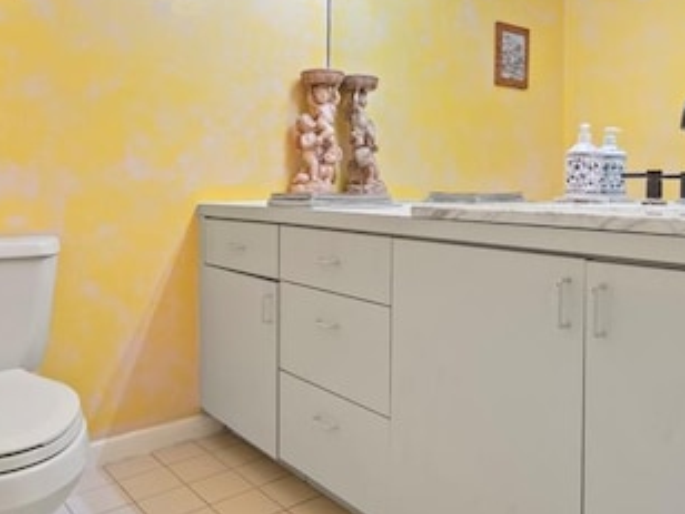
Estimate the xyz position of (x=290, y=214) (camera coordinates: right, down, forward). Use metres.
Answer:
(-0.14, -0.12, 1.56)

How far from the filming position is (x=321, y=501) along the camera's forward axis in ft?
5.54

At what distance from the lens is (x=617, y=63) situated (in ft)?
5.60

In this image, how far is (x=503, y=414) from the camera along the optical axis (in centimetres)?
108

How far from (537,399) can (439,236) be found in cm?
34

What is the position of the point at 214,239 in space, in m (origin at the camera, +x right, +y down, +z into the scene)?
(-0.40, -0.07, 1.90)

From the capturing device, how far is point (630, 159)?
5.39 ft

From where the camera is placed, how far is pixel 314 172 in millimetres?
2095

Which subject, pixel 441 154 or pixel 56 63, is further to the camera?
pixel 441 154

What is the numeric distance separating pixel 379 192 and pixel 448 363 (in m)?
1.09

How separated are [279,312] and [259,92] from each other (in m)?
0.82

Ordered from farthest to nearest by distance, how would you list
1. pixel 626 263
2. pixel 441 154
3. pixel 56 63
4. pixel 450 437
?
pixel 441 154
pixel 56 63
pixel 450 437
pixel 626 263

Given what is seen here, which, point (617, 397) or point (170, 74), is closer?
point (617, 397)

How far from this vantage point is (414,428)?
49.5 inches

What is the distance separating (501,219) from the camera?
3.39 ft

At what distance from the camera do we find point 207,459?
192 centimetres

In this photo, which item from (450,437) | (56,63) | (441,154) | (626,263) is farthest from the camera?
(441,154)

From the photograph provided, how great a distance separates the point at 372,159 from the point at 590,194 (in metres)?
0.87

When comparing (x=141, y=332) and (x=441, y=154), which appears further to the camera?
(x=441, y=154)

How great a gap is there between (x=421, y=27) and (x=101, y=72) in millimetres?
1203

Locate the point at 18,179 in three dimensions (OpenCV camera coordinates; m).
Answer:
(-0.88, -0.22, 1.61)

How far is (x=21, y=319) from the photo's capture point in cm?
146

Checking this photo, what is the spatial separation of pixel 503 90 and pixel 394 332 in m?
1.18
